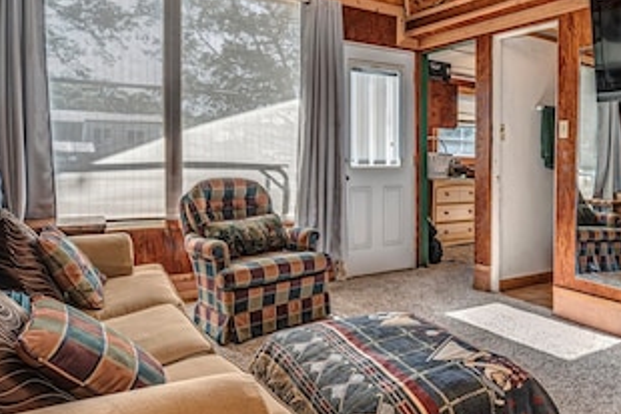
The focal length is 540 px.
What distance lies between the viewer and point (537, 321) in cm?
345

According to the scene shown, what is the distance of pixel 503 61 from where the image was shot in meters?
4.05

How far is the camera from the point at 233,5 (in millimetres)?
4199

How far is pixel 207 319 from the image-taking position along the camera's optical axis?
11.1ft

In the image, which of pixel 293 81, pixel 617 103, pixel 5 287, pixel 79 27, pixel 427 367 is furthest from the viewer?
pixel 293 81

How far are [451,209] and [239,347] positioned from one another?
319 centimetres

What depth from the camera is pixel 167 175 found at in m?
4.12

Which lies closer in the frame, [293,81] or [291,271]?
[291,271]

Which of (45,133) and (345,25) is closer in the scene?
(45,133)

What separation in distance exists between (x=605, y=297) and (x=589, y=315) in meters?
0.16

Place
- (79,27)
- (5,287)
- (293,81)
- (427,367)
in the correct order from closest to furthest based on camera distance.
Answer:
(427,367), (5,287), (79,27), (293,81)

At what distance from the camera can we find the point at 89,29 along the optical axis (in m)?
3.78

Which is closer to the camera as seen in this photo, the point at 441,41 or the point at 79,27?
the point at 79,27

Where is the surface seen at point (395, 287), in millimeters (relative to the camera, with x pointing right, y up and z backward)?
(725, -640, -4446)

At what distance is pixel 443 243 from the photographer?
5.78 meters

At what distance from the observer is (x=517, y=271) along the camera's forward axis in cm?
432

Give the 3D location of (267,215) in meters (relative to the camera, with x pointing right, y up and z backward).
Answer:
(-0.26, -0.04, -3.82)

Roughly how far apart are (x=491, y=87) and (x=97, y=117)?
9.43ft

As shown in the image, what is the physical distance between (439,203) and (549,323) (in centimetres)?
225

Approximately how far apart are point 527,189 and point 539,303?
977 mm

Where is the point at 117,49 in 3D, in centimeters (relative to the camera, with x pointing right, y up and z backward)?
(-127, 110, -386)

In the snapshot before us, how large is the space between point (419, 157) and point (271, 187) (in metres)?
1.44

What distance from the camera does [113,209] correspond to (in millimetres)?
3974
